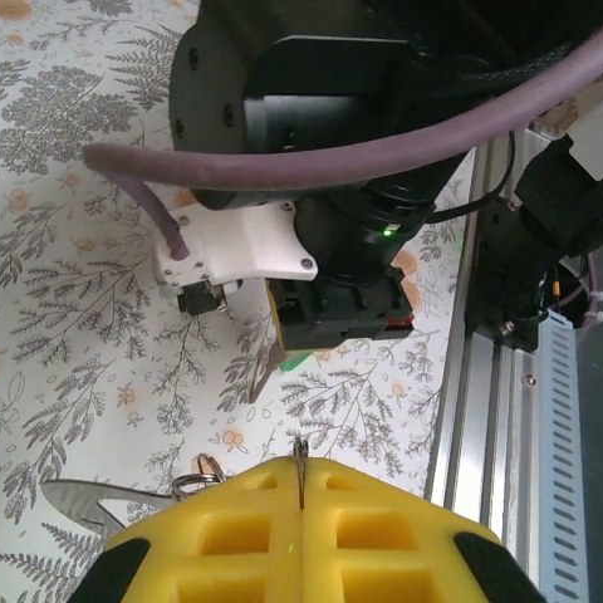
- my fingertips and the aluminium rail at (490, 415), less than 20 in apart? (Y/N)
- Y
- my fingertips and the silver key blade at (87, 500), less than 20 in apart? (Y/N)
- Y
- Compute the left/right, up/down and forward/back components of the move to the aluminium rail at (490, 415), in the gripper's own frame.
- right 6.4 in; down 7.4 in; forward 10.0 in
